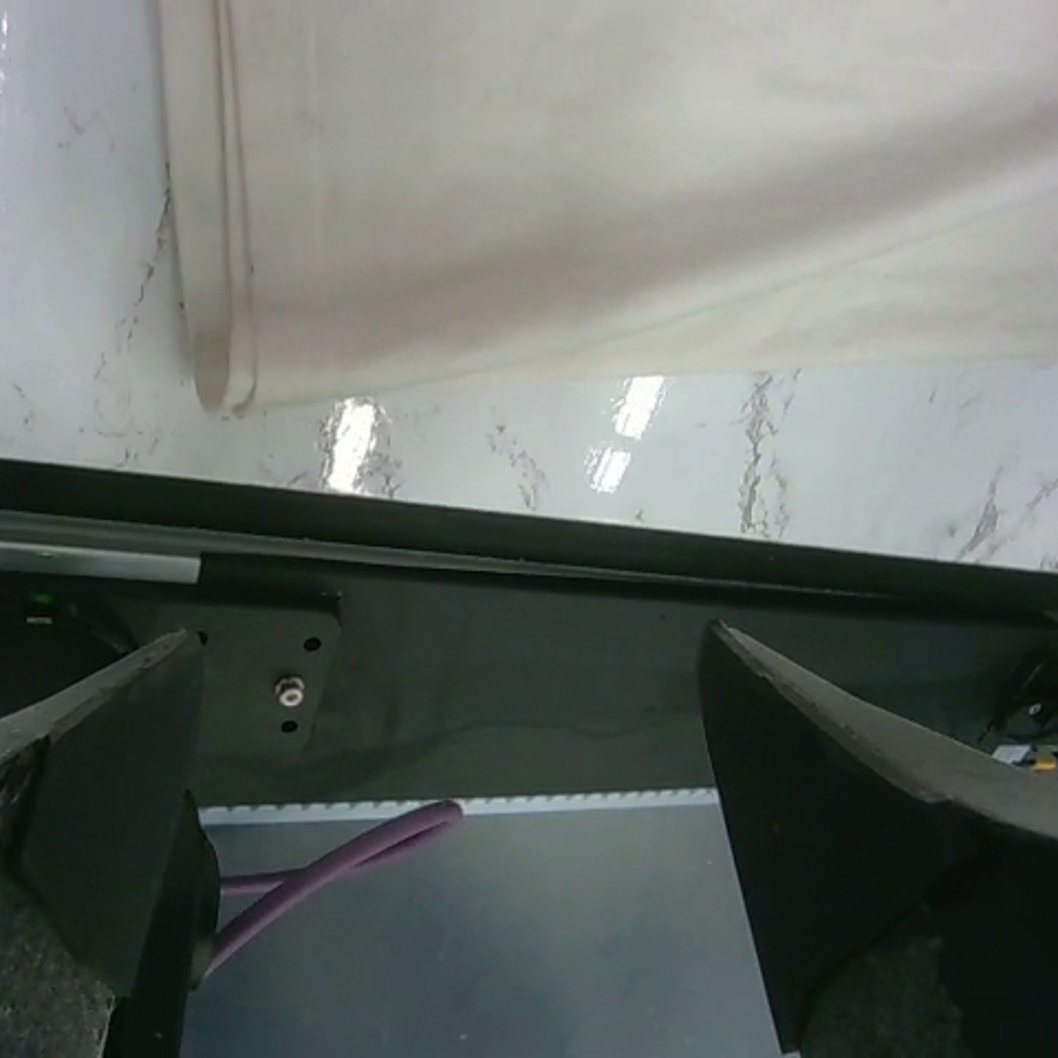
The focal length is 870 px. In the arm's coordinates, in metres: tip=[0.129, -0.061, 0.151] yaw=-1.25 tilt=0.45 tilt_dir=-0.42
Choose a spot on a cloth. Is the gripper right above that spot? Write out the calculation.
Cloth: pixel (430, 188)
Spot straight below the gripper: (329, 406)
Error right in the image: about 0.041 m
Error up in the image: about 0.047 m
Image right, in the arm's axes = (cos(yaw), sin(yaw)) = (cos(-1.25), sin(-1.25)) = (0.315, -0.949)
Image up, in the arm's axes = (-sin(yaw), cos(yaw)) = (0.949, 0.315)
Move = error right * image right + error up * image up = 0.041 * (0.315, -0.949) + 0.047 * (0.949, 0.315) = (0.058, -0.024) m
Target = tip + move = (0.129, -0.061) + (0.058, -0.024) = (0.187, -0.085) m
Length of the move = sqrt(0.058^2 + (-0.024)^2) = 0.063 m
Lined up (within 0.02 m)? 0.063 >= 0.02, so no
